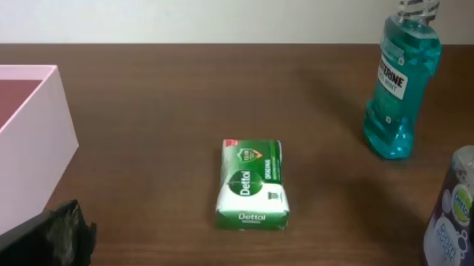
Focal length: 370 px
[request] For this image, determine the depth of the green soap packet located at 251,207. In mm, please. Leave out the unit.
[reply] 285
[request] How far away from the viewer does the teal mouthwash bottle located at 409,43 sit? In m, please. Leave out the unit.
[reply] 0.330
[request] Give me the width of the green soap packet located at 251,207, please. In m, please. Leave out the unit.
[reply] 0.050
